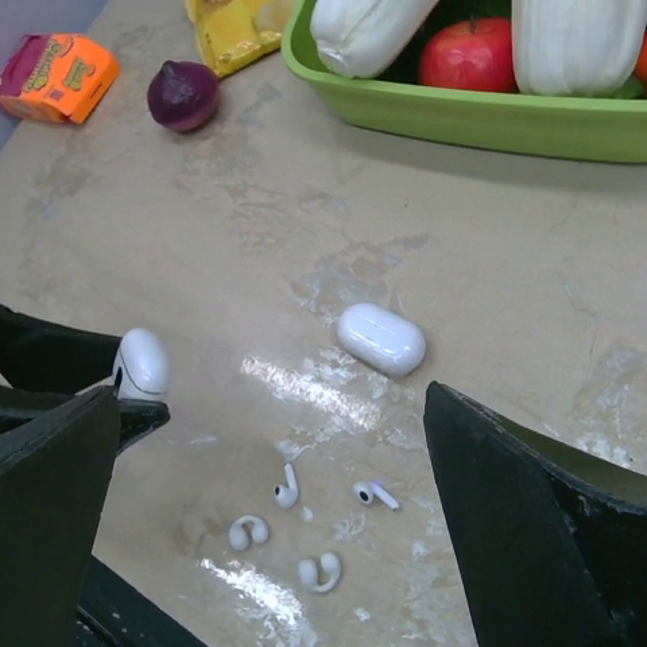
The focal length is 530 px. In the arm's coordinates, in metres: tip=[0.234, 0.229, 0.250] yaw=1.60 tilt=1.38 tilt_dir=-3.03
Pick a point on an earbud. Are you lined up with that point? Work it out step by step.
Earbud: at (332, 565)
Spot straight below the gripper: (405, 516)
Gap right in the image ≈ -0.048 m
Gap up in the image ≈ -0.029 m
Image right, in the arm's axes = (cos(yaw), sin(yaw)) = (cos(1.60), sin(1.60)) = (-0.029, 1.000)
Image up, in the arm's axes = (-sin(yaw), cos(yaw)) = (-1.000, -0.029)
Move = gap right × image right + gap up × image up = -0.048 × (-0.029, 1.000) + (-0.029) × (-1.000, -0.029) = (0.030, -0.047) m
Target = tip + move = (0.234, 0.229) + (0.030, -0.047) = (0.264, 0.182) m
Length of the move = √(0.030² + (-0.047)²) = 0.056 m
Lined up (within 0.02 m)? 0.056 ≥ 0.02, so no
